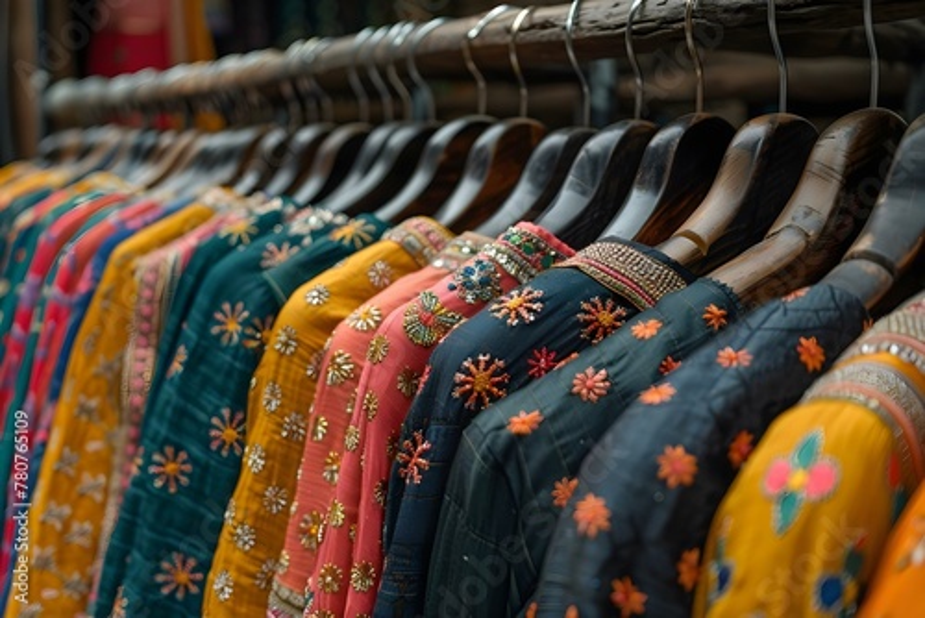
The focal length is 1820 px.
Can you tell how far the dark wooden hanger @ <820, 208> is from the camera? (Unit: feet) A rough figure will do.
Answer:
approximately 4 ft
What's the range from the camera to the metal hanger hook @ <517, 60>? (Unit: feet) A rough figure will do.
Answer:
approximately 5 ft
